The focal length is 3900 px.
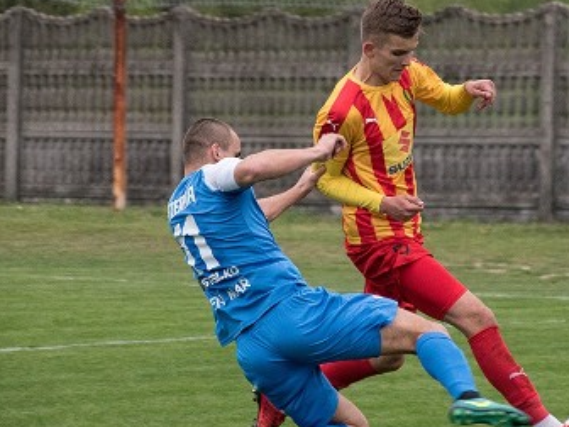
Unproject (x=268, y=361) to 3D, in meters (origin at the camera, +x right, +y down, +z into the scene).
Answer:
(-0.07, 0.63, 16.65)

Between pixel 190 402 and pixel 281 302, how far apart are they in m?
4.09

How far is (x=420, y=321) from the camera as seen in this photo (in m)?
16.8

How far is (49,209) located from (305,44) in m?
3.70

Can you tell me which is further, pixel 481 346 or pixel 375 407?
pixel 375 407

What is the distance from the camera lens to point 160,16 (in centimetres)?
4852

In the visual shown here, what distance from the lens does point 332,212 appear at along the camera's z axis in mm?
46312

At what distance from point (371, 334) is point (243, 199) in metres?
0.84

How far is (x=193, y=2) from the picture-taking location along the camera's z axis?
47.5 meters

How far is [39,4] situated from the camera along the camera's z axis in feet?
219

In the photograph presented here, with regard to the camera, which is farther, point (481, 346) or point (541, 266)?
point (541, 266)

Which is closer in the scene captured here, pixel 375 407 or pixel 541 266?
pixel 375 407

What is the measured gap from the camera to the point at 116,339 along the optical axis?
2552 cm

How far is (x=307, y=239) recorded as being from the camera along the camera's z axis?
4094cm

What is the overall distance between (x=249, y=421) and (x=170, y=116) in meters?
28.9

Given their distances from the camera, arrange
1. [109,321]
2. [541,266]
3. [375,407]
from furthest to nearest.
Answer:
[541,266] → [109,321] → [375,407]

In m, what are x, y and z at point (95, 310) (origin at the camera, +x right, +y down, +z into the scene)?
(-1.38, 0.71, 28.65)

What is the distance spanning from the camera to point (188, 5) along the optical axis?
48857 millimetres

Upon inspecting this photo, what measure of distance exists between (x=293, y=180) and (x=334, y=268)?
1170cm

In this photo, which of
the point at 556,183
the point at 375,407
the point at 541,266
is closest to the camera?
the point at 375,407

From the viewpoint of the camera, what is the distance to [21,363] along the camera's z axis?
23185 millimetres

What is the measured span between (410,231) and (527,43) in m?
27.4

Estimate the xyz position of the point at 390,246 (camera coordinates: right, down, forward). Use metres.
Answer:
(0.49, 0.15, 18.15)
